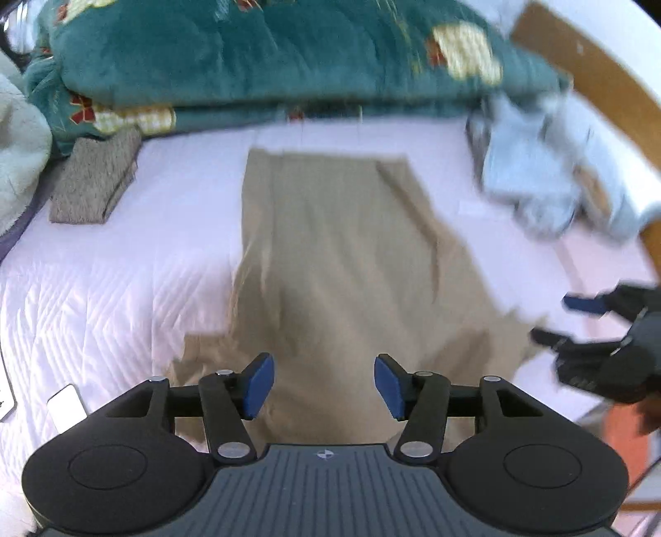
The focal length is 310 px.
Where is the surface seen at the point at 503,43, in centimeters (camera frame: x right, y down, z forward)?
(50.7, -67.3, 57.9)

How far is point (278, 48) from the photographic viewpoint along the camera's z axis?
0.52 meters

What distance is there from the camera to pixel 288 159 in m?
0.61

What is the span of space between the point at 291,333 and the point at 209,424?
1.245ft

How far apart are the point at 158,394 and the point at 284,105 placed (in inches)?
28.13

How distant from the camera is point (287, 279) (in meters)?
0.47

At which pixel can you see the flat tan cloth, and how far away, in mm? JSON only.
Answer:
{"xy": [330, 255], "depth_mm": 513}

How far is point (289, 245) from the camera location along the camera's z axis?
51.0cm

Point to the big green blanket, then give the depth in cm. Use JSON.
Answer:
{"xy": [248, 54], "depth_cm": 50.0}

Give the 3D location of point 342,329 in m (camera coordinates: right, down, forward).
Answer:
(0.024, 0.075, 0.458)

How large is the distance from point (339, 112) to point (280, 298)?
0.51m

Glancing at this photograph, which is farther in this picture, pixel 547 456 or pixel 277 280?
pixel 277 280

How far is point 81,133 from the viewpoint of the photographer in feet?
1.60

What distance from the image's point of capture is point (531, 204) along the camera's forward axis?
1.976 feet

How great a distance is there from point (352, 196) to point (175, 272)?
0.35 meters

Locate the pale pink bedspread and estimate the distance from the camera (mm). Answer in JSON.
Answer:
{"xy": [124, 265], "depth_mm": 461}

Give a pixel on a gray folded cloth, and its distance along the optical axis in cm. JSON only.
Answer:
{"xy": [93, 181], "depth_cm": 46.9}

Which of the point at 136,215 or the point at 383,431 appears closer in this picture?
the point at 383,431

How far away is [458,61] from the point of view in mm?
630

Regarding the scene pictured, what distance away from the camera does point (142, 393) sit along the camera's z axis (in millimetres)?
79
